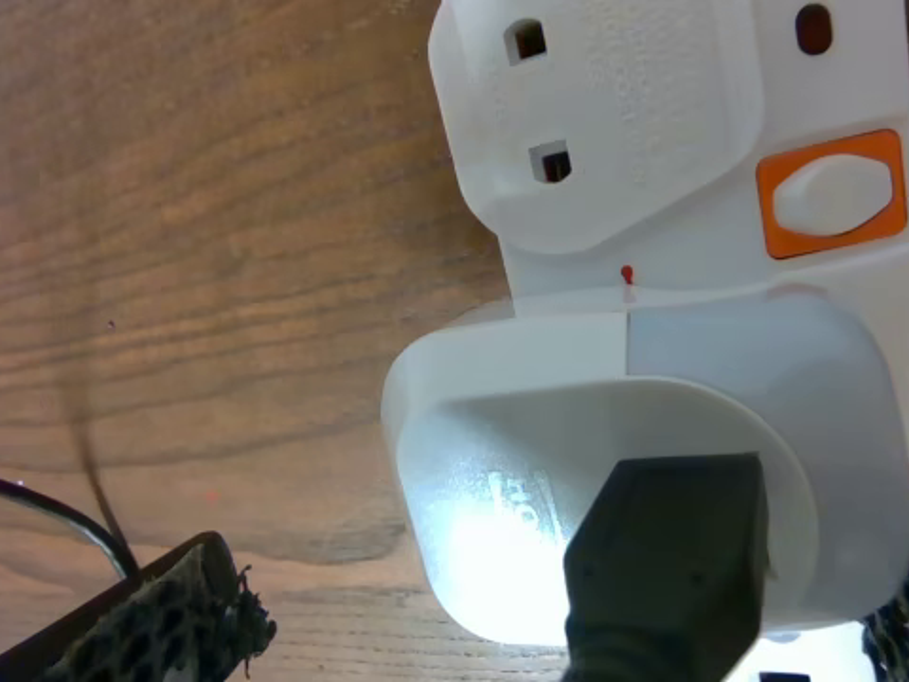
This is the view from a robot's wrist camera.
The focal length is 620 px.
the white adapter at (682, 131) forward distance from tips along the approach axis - 2.3 centimetres
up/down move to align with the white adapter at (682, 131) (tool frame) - up 6.1 centimetres
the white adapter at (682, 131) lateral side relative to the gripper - right
